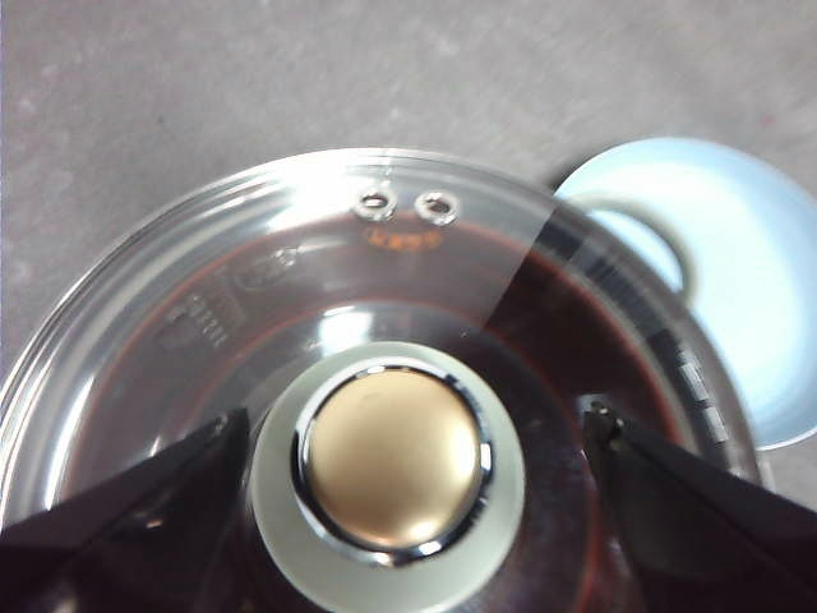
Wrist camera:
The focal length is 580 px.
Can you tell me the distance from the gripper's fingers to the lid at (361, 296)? 0.121 m.
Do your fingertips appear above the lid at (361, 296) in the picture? No.
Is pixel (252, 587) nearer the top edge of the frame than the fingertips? No.
